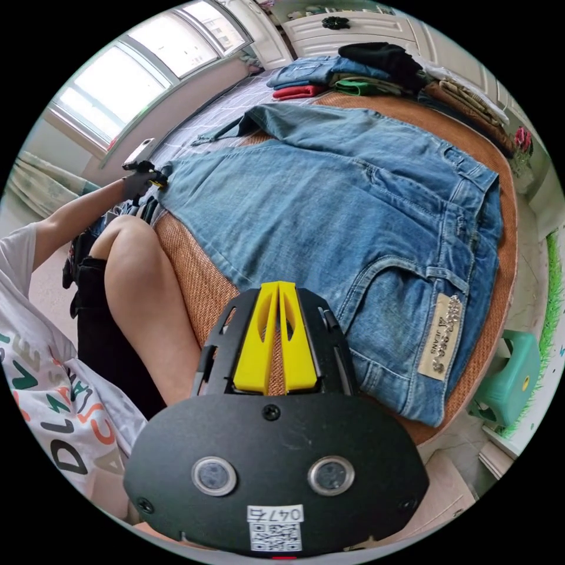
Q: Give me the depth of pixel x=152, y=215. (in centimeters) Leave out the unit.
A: 40.8
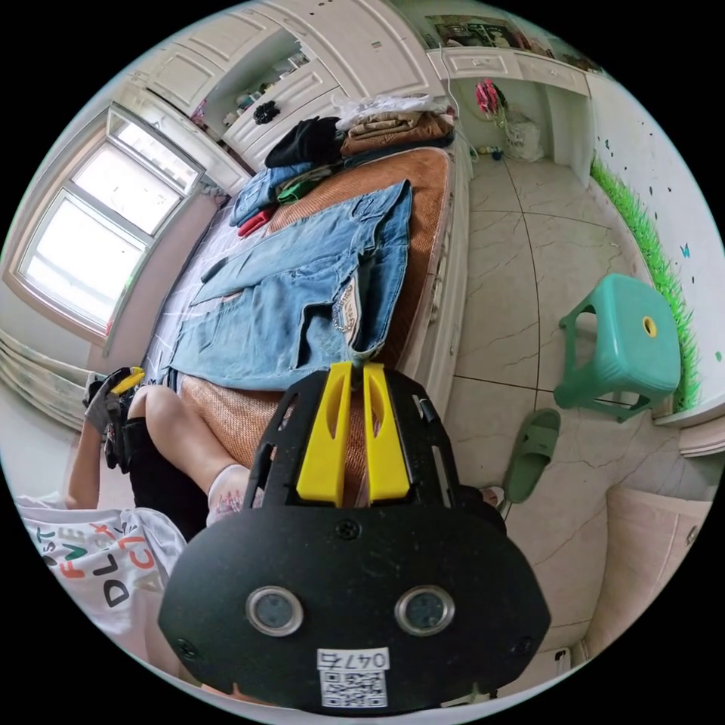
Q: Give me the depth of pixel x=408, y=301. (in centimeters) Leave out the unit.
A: 28.3
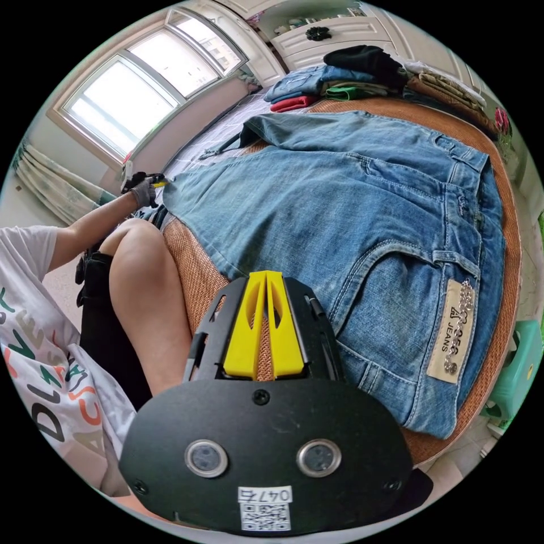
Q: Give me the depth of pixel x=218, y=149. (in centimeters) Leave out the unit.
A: 51.5
